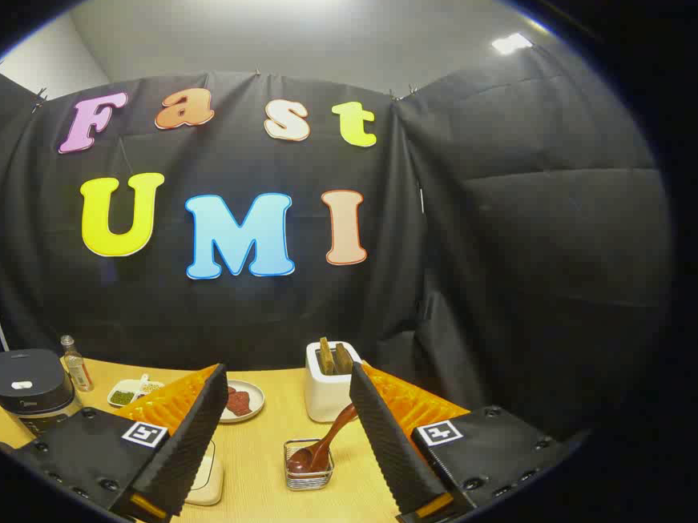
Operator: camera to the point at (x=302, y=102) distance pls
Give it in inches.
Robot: about 32.9 in
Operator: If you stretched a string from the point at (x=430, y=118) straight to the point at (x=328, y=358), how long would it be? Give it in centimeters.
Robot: about 108.8 cm
